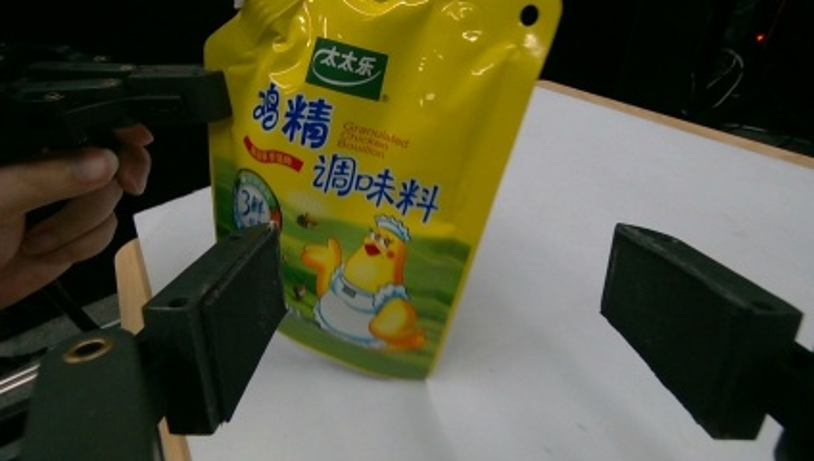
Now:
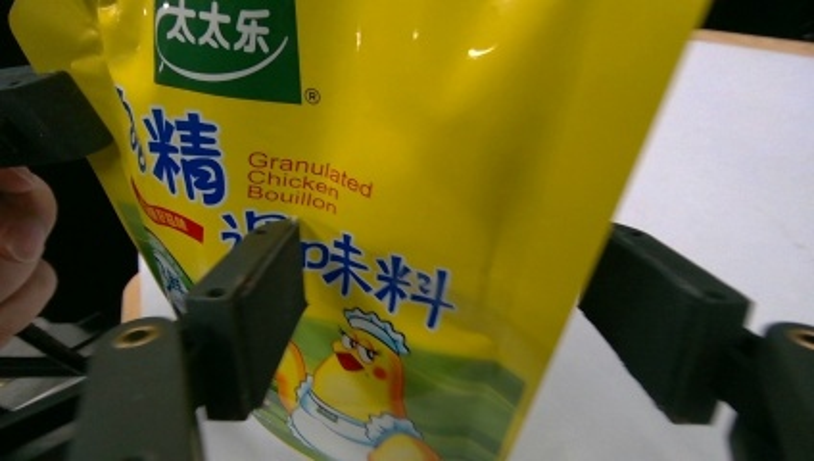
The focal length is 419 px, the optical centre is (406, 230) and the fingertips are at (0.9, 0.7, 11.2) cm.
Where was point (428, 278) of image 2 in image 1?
[428, 191]
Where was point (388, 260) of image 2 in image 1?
[408, 182]
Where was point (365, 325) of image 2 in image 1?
[386, 225]
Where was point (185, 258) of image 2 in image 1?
[279, 184]
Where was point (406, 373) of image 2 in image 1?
[406, 253]
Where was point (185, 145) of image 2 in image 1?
[310, 114]
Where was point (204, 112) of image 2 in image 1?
[328, 99]
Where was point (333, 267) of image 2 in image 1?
[373, 190]
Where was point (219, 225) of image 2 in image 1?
[315, 161]
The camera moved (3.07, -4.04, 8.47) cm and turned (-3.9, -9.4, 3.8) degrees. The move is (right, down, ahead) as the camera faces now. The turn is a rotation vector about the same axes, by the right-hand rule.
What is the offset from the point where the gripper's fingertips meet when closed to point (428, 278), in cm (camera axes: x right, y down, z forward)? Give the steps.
Match in image 1: (428, 191)
Lens distortion: small
Without the rotation = (428, 191) rotated by (3.9, 9.4, -3.8) degrees = (495, 157)
Parallax in y = 157 - 278 = -121 px
Pixels from centre = 157 - 230 = -73 px
Depth = (focal length * move down - pixels from centre * move ahead) / parallax = (419 * (-4.04) - (-73) * 8.47) / (-121) = (-1692.76 - (-618.31)) / (-121) = -1074.45 / (-121) = 8.9 cm
Right of the camera = (x - centre x) * depth / focal length = (428 - 406) * 8.9 / 419 = 0.5 cm
Down from the camera = (y - centre y) * depth / focal length = (278 - 230) * 8.9 / 419 = 1.0 cm
Offset = (right, down, depth) - fingertips = (0.5, 1.0, 8.9) - (0.9, 0.7, 11.2) = (-0.4, 0.3, -2.3) cm
Would closing now pinch that exact spot? yes
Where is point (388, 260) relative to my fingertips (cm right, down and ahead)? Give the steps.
Match in image 1: (408, 182)
Lens distortion: small
Without the rotation = (408, 182) rotated by (3.9, 9.4, -3.8) degrees = (474, 150)
Parallax in y = 150 - 260 = -110 px
Pixels from centre = 150 - 230 = -80 px
Depth = (focal length * move down - pixels from centre * move ahead) / parallax = (419 * (-4.04) - (-80) * 8.47) / (-110) = (-1692.76 - (-677.6)) / (-110) = -1015.16 / (-110) = 9.2 cm
Right of the camera = (x - centre x) * depth / focal length = (388 - 406) * 9.2 / 419 = -0.4 cm
Down from the camera = (y - centre y) * depth / focal length = (260 - 230) * 9.2 / 419 = 0.7 cm
Offset = (right, down, depth) - fingertips = (-0.4, 0.7, 9.2) - (0.9, 0.7, 11.2) = (-1.3, 0.0, -2.0) cm
Would closing now pinch that exact spot? yes
